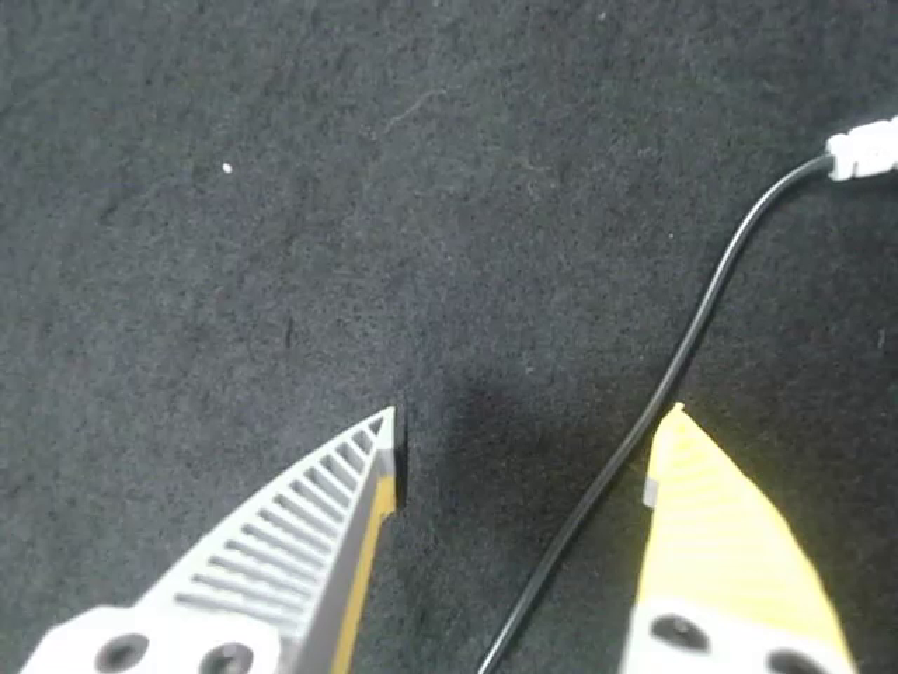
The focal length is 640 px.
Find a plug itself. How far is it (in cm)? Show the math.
Position in the image: (866, 146)
Edge pixels: (858, 126), (869, 176)
Apparent size = √((869 − 858)² + (176 − 126)²) = 51 px
True size ≈ 1.0 cm
Distance = focal length × true size / apparent size = 640 × 1.0 / 51 = 12.5 cm
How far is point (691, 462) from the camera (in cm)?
10.9
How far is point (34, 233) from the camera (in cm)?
15.3
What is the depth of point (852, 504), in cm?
13.3
